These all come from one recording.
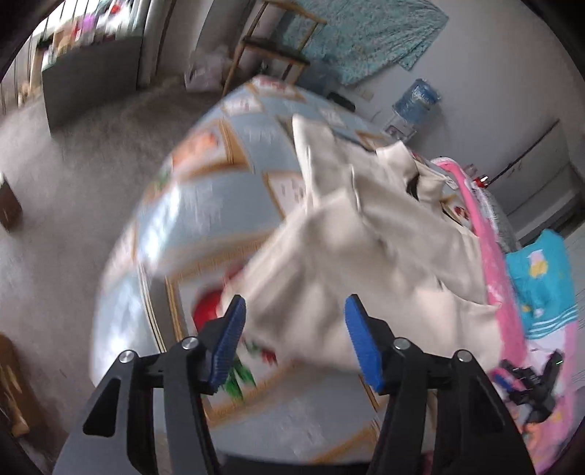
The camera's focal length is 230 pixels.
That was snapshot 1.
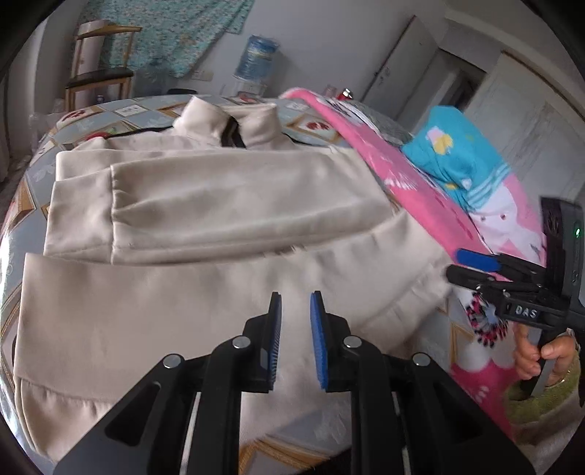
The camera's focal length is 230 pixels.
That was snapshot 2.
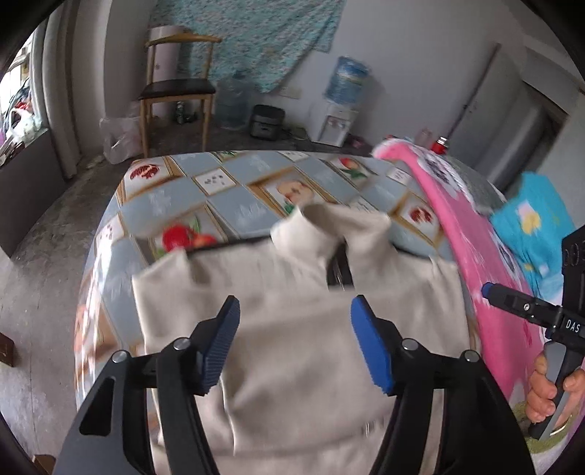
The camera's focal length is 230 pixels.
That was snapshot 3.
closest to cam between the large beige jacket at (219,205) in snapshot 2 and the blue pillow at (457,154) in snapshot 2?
Closer: the large beige jacket
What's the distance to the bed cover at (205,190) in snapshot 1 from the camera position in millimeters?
The camera is 198 millimeters from the bed cover at (205,190) in snapshot 1.
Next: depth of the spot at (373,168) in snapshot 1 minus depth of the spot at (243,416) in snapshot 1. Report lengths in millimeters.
Approximately 231 millimeters.
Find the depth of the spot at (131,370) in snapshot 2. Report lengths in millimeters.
Close to 97 millimeters.
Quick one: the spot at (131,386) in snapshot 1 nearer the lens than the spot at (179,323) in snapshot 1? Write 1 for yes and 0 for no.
1
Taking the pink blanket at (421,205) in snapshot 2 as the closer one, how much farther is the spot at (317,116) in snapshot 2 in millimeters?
The spot at (317,116) in snapshot 2 is farther by 121 millimeters.
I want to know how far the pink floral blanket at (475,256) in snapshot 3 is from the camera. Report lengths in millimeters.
The depth is 407 millimeters.
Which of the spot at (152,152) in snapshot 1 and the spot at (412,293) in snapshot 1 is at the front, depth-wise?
It's the spot at (412,293) in snapshot 1.
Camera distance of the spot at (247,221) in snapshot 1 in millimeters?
I'd say 202 millimeters.
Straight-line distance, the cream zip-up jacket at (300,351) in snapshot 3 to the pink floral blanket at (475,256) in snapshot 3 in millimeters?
Around 477 millimeters.
